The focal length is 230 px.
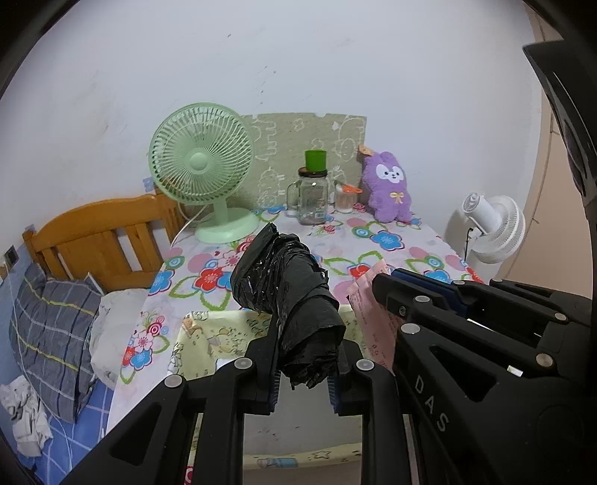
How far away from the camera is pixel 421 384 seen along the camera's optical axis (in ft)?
0.170

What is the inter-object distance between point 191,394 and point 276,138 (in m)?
0.639

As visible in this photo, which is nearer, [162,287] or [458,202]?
[162,287]

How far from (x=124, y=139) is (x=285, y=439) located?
2.620ft

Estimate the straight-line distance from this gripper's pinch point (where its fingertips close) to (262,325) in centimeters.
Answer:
11.7

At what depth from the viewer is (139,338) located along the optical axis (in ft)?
0.966

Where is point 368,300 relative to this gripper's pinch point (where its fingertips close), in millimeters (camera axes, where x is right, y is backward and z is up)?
(48, -25, 7)

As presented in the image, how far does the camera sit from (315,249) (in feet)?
1.637

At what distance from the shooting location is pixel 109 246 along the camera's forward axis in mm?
612

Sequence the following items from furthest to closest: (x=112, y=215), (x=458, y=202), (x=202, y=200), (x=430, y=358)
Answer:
1. (x=458, y=202)
2. (x=112, y=215)
3. (x=202, y=200)
4. (x=430, y=358)

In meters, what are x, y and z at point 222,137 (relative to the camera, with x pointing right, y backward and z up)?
(-0.144, -0.359, 0.226)

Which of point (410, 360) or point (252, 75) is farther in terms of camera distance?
point (252, 75)

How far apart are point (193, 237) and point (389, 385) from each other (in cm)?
59.0

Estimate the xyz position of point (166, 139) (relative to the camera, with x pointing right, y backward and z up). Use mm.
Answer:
(-250, -332, 226)

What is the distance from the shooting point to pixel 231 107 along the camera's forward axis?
496mm

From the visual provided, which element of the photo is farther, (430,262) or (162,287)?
(430,262)

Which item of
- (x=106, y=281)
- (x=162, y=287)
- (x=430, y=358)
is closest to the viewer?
(x=430, y=358)

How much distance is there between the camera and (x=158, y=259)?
0.687 m

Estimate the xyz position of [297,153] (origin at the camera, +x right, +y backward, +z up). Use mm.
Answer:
(-10, -607, 307)

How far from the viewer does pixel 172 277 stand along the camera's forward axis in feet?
1.392

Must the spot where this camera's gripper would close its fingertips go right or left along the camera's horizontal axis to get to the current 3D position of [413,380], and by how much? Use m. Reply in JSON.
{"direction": "right", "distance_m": 0.034}

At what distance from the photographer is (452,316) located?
73 millimetres

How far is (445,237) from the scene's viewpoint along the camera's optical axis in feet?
2.869

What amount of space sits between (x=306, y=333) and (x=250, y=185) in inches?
24.97

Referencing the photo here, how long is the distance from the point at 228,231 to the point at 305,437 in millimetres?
462

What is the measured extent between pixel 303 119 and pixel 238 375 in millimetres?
644

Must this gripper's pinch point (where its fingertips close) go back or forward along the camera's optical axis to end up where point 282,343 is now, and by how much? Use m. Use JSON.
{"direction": "back", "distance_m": 0.046}
